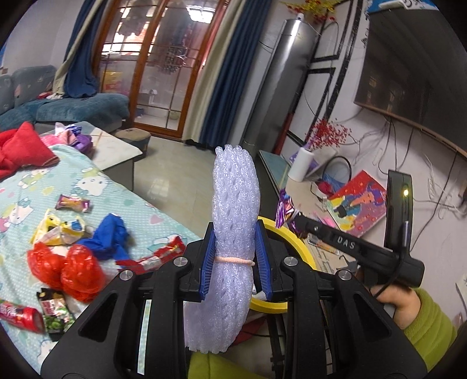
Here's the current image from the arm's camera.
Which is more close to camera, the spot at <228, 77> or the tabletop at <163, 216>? It looks like the tabletop at <163, 216> is nearer.
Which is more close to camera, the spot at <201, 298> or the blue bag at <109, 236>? It looks like the spot at <201, 298> is nearer.
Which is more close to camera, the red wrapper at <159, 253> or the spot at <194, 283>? It looks like the spot at <194, 283> is nearer.
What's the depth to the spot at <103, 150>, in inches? Roughly 27.3 inches from the viewpoint.
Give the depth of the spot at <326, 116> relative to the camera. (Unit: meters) Close to 1.186 meters.
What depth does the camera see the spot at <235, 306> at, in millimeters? I'd say 85 millimeters.
